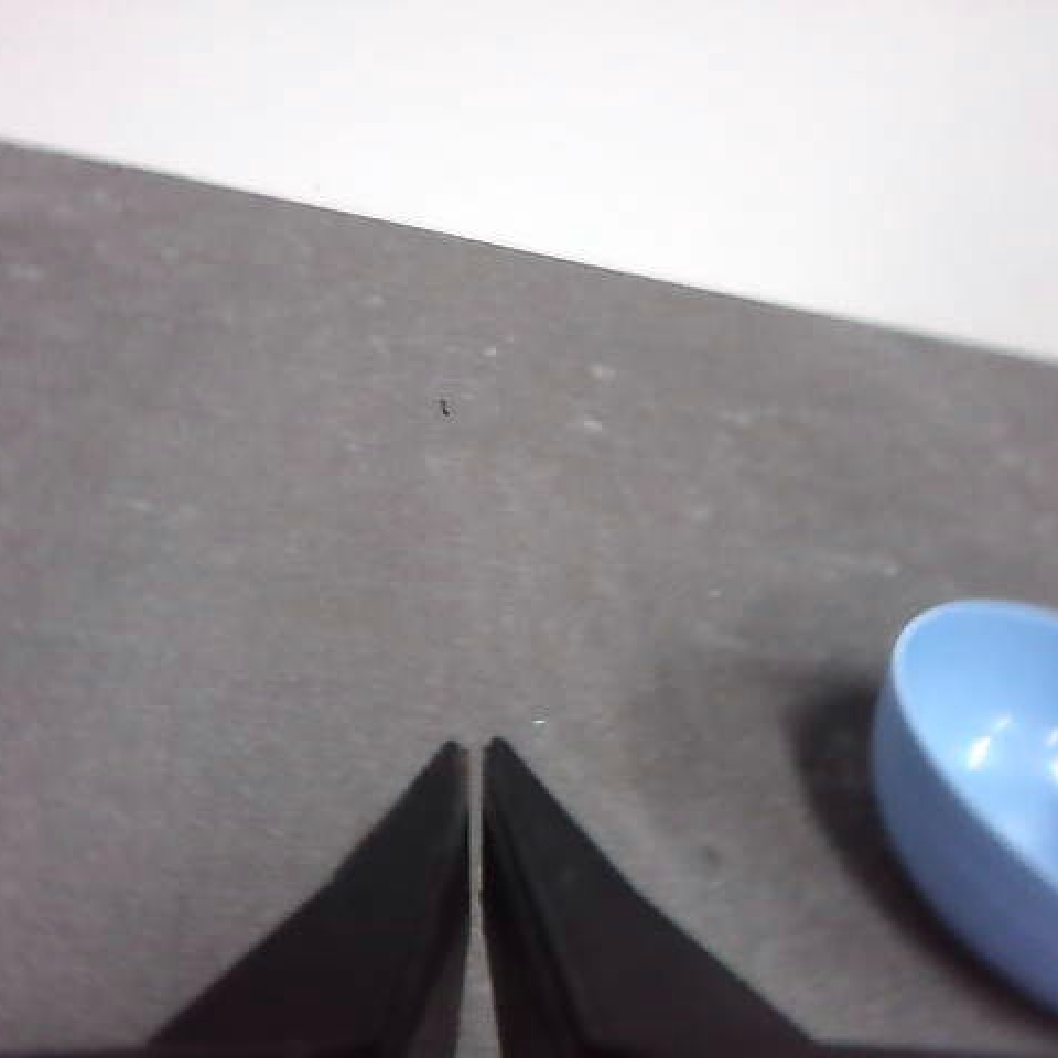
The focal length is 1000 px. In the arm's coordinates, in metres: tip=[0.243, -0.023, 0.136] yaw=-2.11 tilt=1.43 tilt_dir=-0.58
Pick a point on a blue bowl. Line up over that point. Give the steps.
Blue bowl: pixel (1021, 715)
Spot straight below the gripper: below the picture
Offset right in the picture: about 0.202 m
Offset up in the picture: about 0.164 m
Picture right, in the arm's axes = (cos(yaw), sin(yaw)) = (cos(-2.11), sin(-2.11)) = (-0.513, -0.858)
Picture up, in the arm's axes = (-sin(yaw), cos(yaw)) = (0.858, -0.513)
Move = offset right * picture right + offset up * picture up = 0.202 * (-0.513, -0.858) + 0.164 * (0.858, -0.513) = (0.037, -0.257) m
Target = tip + move = (0.243, -0.023) + (0.037, -0.257) = (0.280, -0.280) m
Distance to move = sqrt(0.037^2 + (-0.257)^2) = 0.260 m
Lined up already (within 0.02 m)? 0.260 >= 0.02, so no
